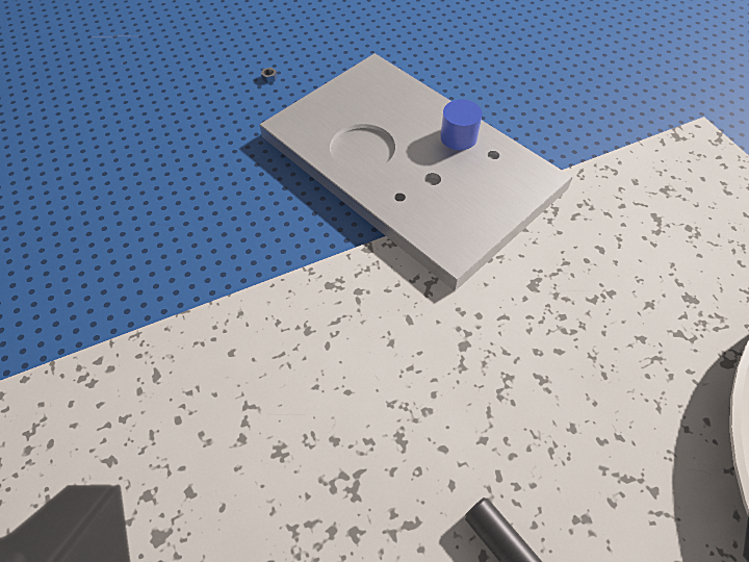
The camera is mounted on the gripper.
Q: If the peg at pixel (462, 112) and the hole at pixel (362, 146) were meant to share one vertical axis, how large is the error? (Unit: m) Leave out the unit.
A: 0.060
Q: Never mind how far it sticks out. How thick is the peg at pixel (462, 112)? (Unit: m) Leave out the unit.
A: 0.023
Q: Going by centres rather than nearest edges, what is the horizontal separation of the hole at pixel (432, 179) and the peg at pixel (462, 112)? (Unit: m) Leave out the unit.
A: 0.039
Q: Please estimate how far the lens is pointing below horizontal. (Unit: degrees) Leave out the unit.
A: 57
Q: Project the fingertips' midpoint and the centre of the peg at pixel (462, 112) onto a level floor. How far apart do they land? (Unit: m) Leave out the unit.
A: 0.245
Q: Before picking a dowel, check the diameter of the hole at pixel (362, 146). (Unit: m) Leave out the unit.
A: 0.040
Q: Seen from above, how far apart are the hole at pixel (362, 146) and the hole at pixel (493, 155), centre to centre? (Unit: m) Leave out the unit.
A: 0.079
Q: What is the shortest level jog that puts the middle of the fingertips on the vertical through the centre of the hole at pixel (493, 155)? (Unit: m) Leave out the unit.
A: 0.234
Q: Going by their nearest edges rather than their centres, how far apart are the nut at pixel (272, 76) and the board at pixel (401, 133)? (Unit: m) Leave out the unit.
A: 0.040
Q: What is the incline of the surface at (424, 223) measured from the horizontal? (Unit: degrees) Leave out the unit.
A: 0
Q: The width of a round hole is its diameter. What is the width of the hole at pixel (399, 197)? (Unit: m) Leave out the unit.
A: 0.006
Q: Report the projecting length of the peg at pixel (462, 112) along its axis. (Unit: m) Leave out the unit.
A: 0.019
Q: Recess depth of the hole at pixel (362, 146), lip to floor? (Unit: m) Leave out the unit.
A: 0.003
